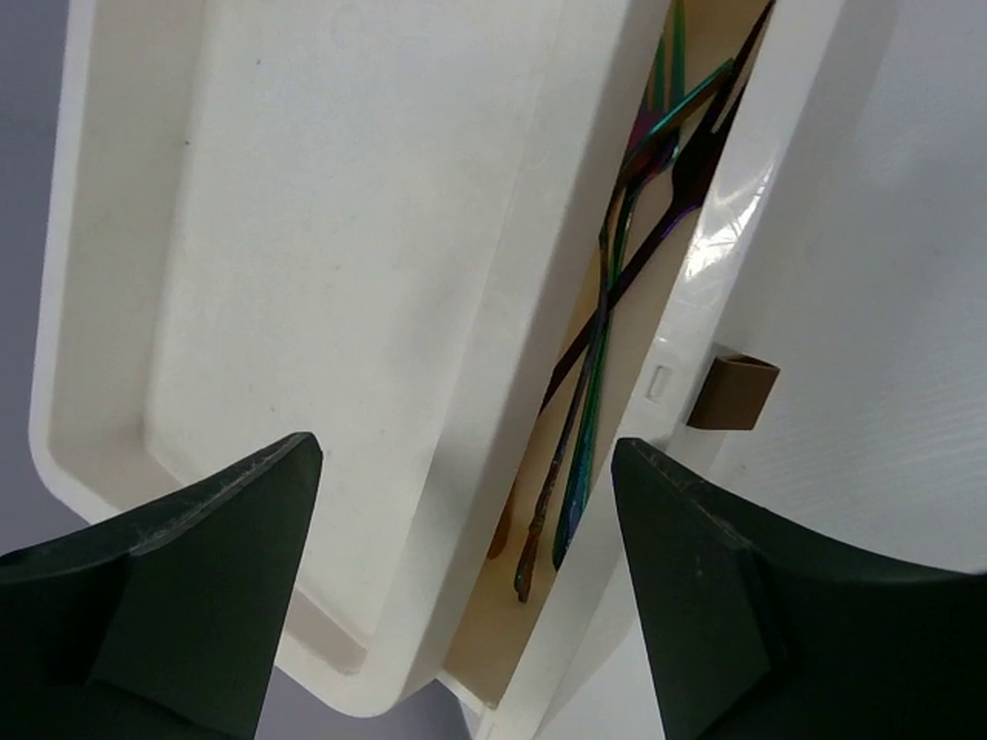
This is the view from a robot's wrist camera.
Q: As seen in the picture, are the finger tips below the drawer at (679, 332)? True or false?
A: true
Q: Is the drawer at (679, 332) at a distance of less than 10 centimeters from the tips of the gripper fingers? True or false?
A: true
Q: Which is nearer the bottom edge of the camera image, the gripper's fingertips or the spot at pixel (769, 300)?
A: the gripper's fingertips
